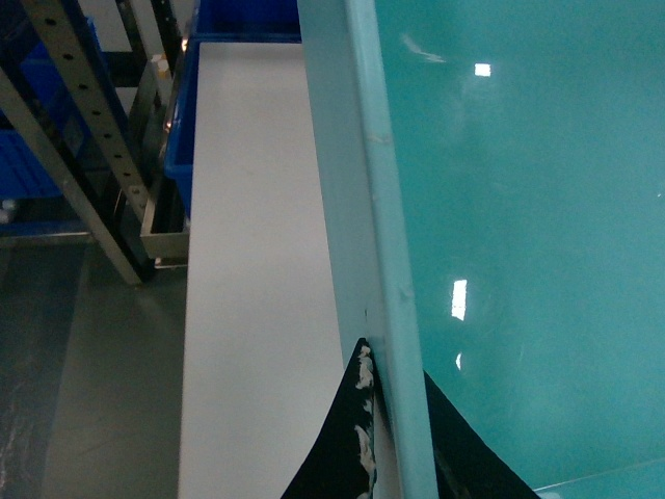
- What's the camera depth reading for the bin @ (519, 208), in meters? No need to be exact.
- That's 0.17 meters.
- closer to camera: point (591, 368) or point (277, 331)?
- Point (591, 368) is the nearer one.
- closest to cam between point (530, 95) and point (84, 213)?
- That would be point (530, 95).
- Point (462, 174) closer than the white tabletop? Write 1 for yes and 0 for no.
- 1
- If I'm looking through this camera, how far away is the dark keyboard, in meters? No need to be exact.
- This photo doesn't show any dark keyboard.
